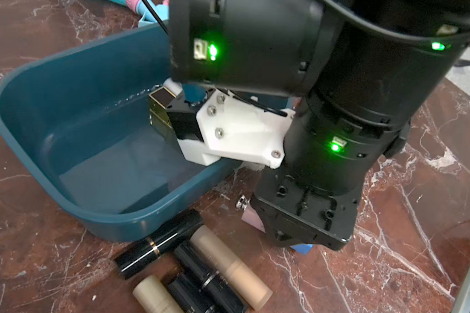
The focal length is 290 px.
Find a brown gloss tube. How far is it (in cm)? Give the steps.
Location: (223, 259)
Edge pixels: (196, 230), (265, 302)
Apparent size = √((265 − 196)² + (302 − 230)²) = 100 px
True size ≈ 8.3 cm
Depth = focal length × true size / apparent size = 290 × 8.3 / 100 = 24.1 cm
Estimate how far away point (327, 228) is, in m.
0.174
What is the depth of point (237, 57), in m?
0.105
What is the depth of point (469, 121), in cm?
50.0
